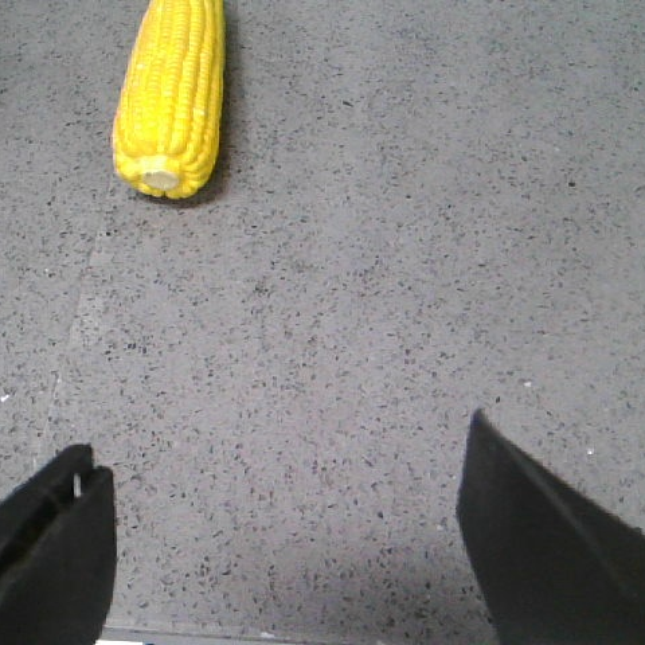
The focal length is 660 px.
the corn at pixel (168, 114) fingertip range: 235 mm
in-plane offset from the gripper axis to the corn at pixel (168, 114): 52 mm to the left and 46 mm up
